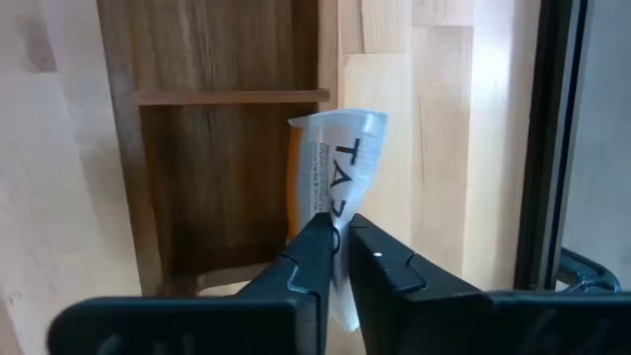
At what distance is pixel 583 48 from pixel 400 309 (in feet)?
0.757

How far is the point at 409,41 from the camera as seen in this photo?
0.596ft

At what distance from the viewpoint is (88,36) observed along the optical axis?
0.443ft

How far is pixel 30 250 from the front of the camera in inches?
5.72

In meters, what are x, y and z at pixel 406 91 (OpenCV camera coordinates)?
(0.055, -0.050, 0.188)

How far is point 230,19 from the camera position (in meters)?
0.147

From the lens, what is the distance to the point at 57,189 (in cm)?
14.4

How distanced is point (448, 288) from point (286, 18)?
0.456ft

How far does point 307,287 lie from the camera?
60 millimetres

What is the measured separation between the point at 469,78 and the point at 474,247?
119mm

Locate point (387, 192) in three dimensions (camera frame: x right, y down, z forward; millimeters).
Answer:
(46, 10, 199)

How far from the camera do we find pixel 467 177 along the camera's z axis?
0.216m

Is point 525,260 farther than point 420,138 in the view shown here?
Yes

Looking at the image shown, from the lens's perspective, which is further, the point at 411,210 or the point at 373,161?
the point at 411,210

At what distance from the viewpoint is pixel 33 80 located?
13.2cm

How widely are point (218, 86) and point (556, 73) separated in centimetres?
20.9

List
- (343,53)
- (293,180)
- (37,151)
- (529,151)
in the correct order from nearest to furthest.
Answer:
(293,180), (37,151), (343,53), (529,151)
